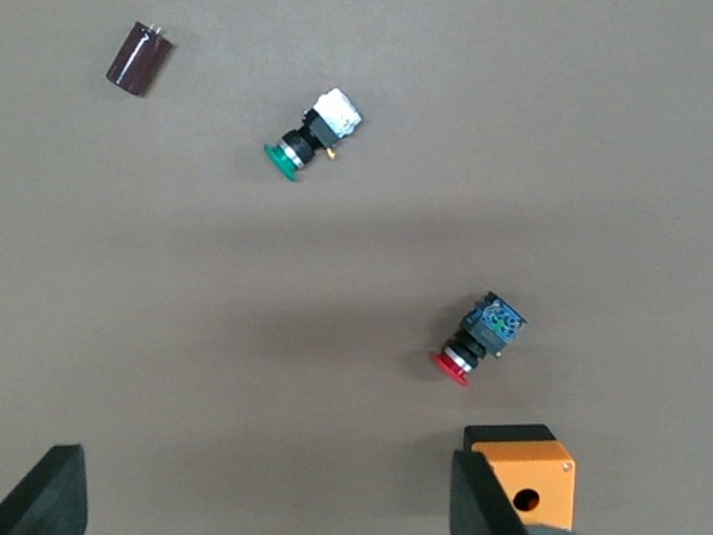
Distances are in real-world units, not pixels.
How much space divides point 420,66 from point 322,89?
0.270ft

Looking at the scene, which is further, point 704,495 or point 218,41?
point 704,495

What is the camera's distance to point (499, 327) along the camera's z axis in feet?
1.749

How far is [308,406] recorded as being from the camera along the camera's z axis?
1.867 ft

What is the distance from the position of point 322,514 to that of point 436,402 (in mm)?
153

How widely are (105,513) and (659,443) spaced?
519 mm

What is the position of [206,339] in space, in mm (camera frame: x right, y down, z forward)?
(-133, 63, 549)

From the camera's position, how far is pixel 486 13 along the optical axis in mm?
501

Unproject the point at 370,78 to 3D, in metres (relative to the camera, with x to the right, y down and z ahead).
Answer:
(0.012, -0.156, 0.506)

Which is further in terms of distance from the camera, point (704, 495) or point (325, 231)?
point (704, 495)

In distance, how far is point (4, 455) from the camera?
56.3cm

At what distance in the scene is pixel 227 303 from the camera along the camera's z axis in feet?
1.781

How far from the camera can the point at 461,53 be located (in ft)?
1.662

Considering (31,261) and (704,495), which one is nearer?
(31,261)

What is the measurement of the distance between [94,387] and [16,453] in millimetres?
102

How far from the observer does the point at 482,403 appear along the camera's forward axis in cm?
57.8

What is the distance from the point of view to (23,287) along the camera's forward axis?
0.528 metres

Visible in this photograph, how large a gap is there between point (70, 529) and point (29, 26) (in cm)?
47.2

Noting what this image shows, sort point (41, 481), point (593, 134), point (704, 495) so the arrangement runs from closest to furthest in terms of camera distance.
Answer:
point (41, 481) → point (593, 134) → point (704, 495)

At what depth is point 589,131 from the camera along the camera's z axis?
1.730 feet

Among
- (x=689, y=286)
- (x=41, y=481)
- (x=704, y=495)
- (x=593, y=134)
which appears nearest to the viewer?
(x=41, y=481)

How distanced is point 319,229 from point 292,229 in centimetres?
2.3

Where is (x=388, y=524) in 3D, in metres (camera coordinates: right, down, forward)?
(0.029, 0.241, 0.600)
